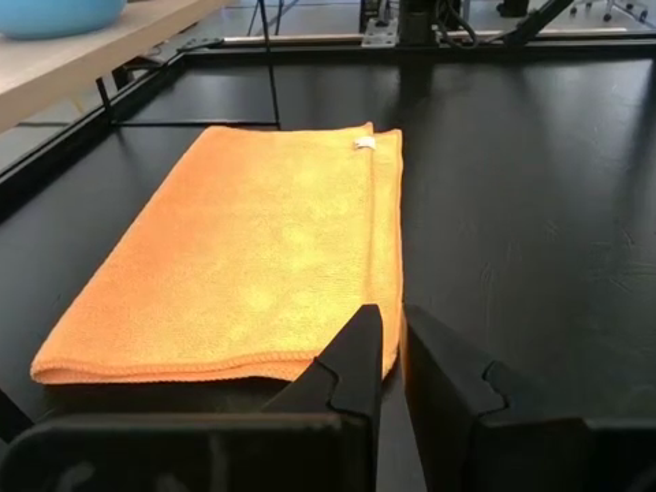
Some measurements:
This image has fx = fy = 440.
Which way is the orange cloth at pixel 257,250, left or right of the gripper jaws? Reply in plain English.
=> To center on the orange cloth at pixel 257,250, the arm must translate left.
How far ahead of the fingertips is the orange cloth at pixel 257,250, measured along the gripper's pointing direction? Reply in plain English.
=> Depth-wise, along the approach, the orange cloth at pixel 257,250 lies in front of the fingers by 0.19 m.
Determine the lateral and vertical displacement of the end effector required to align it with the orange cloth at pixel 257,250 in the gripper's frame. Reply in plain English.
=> To center the orange cloth at pixel 257,250 on the tool axis, the gripper moves 0.07 m to the left and 0.05 m down.
